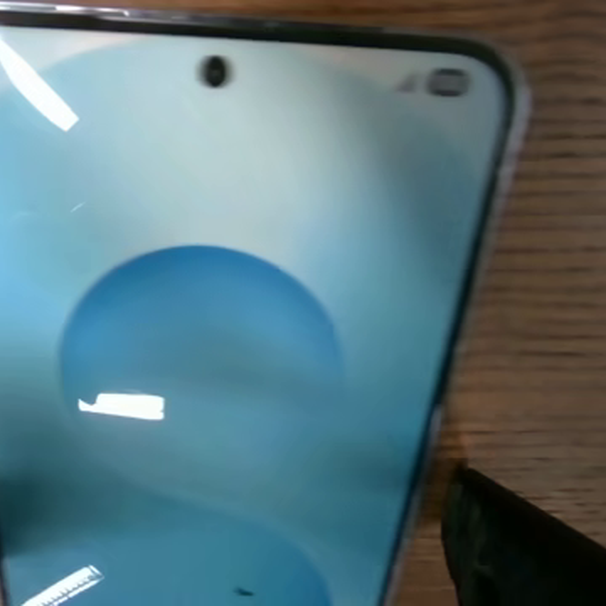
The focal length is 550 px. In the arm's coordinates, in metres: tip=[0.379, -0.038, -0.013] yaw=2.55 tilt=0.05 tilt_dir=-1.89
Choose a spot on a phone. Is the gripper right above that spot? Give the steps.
Phone: at (219, 179)
Spot straight below the gripper: (221, 497)
Offset right in the picture ≈ 0.000 m
Offset up in the picture ≈ 0.055 m
Picture right, in the arm's axes = (cos(yaw), sin(yaw)) = (cos(2.55), sin(2.55)) = (-0.830, 0.558)
Picture up, in the arm's axes = (-sin(yaw), cos(yaw)) = (-0.558, -0.830)
Move = offset right * picture right + offset up * picture up = 0.000 * (-0.830, 0.558) + 0.055 * (-0.558, -0.830) = (-0.031, -0.046) m
Target = tip + move = (0.379, -0.038) + (-0.031, -0.046) = (0.348, -0.084) m
Length of the move = sqrt((-0.031)^2 + (-0.046)^2) = 0.055 m
Lined up (within 0.02 m)? 0.055 >= 0.02, so no
